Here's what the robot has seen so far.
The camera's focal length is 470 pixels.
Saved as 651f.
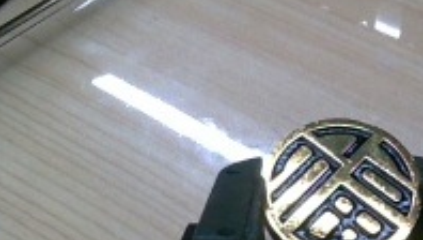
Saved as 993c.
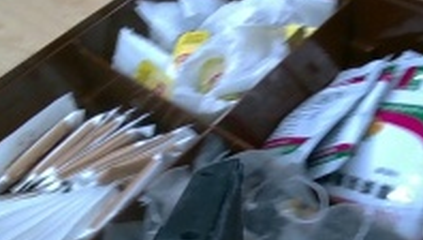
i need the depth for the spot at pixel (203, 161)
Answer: approx. 0.229 metres
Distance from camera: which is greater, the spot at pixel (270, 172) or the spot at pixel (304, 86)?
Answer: the spot at pixel (304, 86)
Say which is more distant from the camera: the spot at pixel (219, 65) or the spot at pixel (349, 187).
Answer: the spot at pixel (219, 65)
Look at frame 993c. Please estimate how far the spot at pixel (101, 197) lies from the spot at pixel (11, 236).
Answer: approx. 0.042 metres
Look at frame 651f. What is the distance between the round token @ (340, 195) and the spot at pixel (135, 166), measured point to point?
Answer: approx. 0.079 metres
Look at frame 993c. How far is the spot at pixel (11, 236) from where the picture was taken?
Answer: approx. 0.223 metres
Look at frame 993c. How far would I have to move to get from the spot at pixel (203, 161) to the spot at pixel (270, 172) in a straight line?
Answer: approx. 0.038 metres
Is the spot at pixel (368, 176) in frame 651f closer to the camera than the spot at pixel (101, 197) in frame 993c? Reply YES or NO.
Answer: YES
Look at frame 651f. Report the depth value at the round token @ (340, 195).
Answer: approx. 0.078 metres
